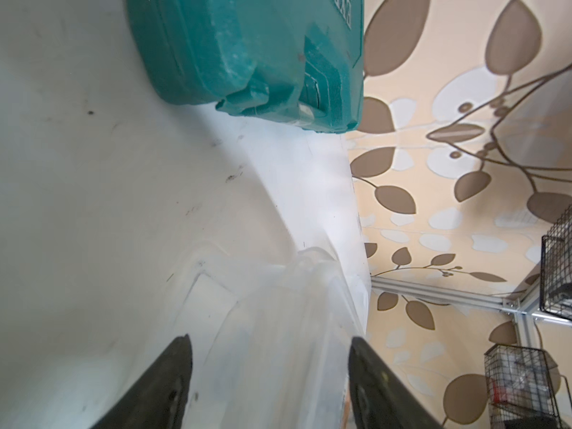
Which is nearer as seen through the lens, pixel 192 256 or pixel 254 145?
pixel 192 256

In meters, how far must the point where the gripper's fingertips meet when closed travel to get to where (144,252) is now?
0.071

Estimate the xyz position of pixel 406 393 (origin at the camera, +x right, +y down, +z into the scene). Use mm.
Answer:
(33, 47, 69)

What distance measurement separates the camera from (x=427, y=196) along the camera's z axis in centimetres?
53.7

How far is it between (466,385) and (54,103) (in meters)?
0.974

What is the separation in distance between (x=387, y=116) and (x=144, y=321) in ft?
1.459

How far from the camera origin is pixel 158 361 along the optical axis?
7.5cm

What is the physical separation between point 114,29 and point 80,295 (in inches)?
3.96

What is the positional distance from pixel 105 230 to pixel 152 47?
0.072m

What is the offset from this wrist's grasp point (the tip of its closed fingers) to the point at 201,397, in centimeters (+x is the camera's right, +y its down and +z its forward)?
(-4.7, 5.6, 5.1)

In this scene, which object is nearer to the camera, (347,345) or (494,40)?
(347,345)

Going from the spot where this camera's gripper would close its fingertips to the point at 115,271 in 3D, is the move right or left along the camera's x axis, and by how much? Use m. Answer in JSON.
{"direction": "left", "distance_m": 0.067}

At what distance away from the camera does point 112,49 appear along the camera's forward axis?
93 millimetres

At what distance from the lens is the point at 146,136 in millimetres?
107

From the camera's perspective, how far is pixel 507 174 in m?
0.447

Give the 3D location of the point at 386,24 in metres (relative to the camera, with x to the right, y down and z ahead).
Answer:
(0.133, -0.236, 0.328)

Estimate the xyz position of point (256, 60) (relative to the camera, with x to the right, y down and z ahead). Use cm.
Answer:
(-1.2, -5.6, 9.3)

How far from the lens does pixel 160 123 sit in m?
0.113

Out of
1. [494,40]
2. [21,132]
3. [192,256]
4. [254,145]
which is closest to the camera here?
[21,132]

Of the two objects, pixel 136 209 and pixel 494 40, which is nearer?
pixel 136 209

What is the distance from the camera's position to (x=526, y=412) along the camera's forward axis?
0.554 meters

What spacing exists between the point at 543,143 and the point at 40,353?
0.587 meters

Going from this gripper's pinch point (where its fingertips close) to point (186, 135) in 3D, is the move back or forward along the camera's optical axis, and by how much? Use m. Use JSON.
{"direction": "forward", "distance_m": 0.032}

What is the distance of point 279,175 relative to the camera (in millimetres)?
225

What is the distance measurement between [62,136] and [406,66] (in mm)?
415

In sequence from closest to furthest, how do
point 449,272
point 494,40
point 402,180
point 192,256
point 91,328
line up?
point 91,328 < point 192,256 < point 494,40 < point 402,180 < point 449,272

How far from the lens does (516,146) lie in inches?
15.90
